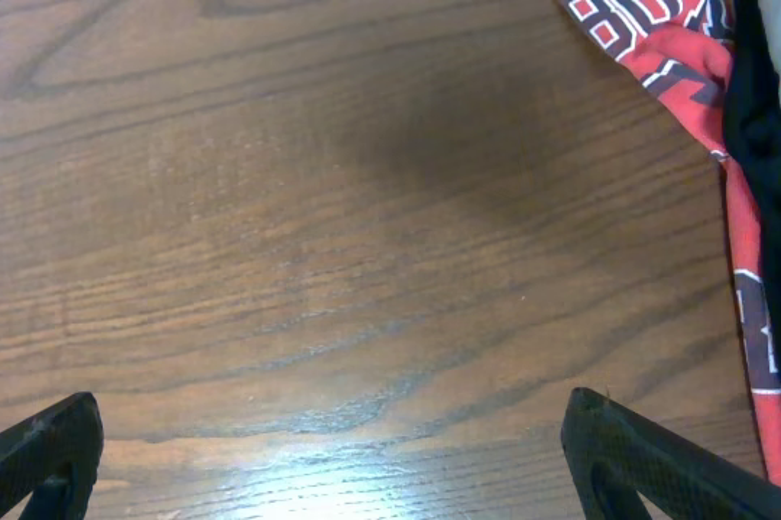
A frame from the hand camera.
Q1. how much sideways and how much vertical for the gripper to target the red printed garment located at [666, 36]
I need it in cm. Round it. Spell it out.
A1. Right fourteen centimetres / up seven centimetres

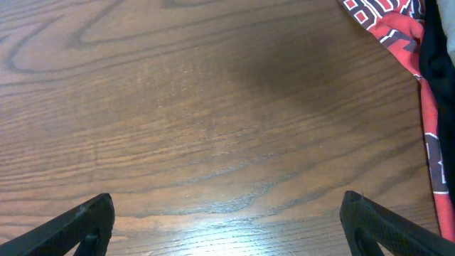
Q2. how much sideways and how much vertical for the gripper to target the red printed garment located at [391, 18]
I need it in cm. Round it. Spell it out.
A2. Right fourteen centimetres / up seven centimetres

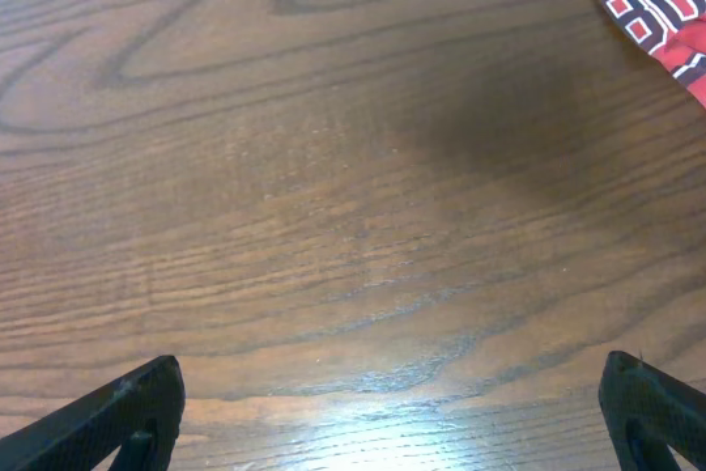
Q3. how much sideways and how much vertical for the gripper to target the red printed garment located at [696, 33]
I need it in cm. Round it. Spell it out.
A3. Right fourteen centimetres / up seven centimetres

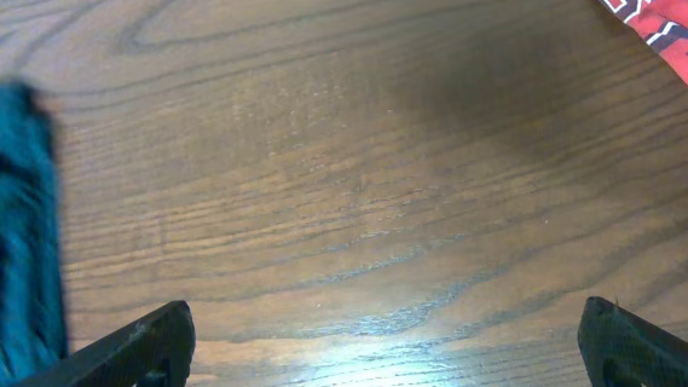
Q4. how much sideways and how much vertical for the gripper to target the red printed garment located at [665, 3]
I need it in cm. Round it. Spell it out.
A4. Right fourteen centimetres / up seven centimetres

